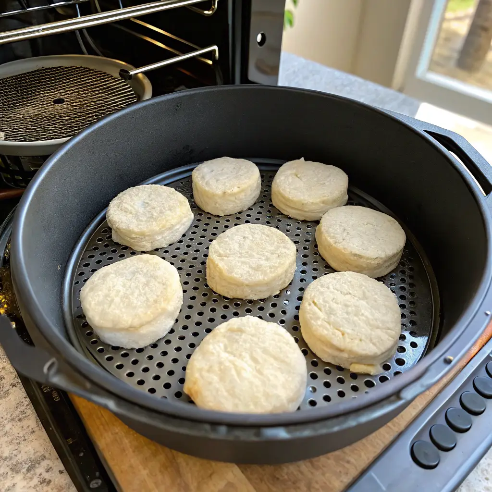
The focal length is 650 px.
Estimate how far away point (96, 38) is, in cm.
53.1
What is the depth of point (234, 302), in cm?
39.9
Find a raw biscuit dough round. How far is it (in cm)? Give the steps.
Position in the image: (247, 369)
Endpoints: (186, 370), (305, 368)
Size in pixels = √((305 − 186)² + (370 − 368)²) = 119 px
Real size ≈ 6.2 cm
Depth = focal length × real size / size in pixels = 650 × 6.2 / 119 = 33.9 cm
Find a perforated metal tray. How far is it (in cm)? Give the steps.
Position in the image: (217, 307)
Endpoints: (66, 289), (435, 307)
Size in pixels = √((435 − 66)² + (307 − 289)²) = 369 px
Real size ≈ 22.8 cm
Depth = focal length × real size / size in pixels = 650 × 22.8 / 369 = 40.2 cm
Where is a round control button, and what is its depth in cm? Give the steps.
Position in the image: (424, 454)
Endpoints: (413, 443), (436, 466)
Size in pixels = √((436 − 413)² + (466 − 443)²) = 33 px
Real size ≈ 1.6 cm
Depth = focal length × real size / size in pixels = 650 × 1.6 / 33 = 31.5 cm
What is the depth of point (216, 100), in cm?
45.5
